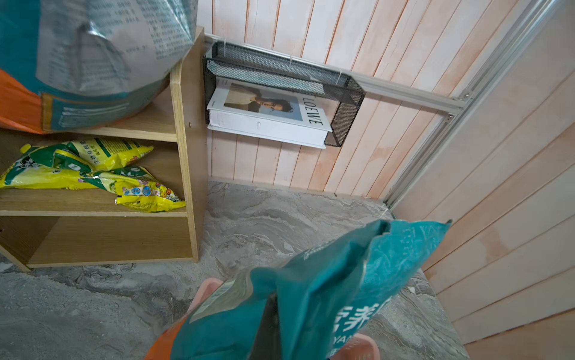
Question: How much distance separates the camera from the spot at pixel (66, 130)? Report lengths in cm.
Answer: 20.3cm

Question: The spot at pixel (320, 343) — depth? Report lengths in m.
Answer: 0.064m

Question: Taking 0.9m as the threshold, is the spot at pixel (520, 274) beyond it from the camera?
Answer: No

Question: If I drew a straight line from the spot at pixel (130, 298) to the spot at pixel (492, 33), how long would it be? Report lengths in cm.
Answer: 99.3cm

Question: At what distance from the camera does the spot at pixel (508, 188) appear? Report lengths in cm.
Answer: 48.0cm

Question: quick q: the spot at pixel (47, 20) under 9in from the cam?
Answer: Yes

